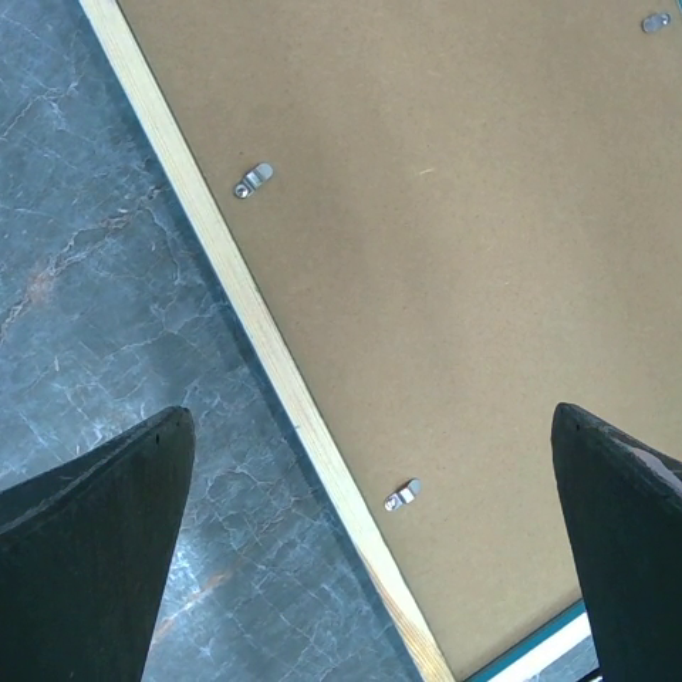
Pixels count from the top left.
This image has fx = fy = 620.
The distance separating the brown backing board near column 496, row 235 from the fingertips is 8.6 inches.
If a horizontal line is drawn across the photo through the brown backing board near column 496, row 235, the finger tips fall below it.
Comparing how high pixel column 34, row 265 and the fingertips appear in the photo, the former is higher.
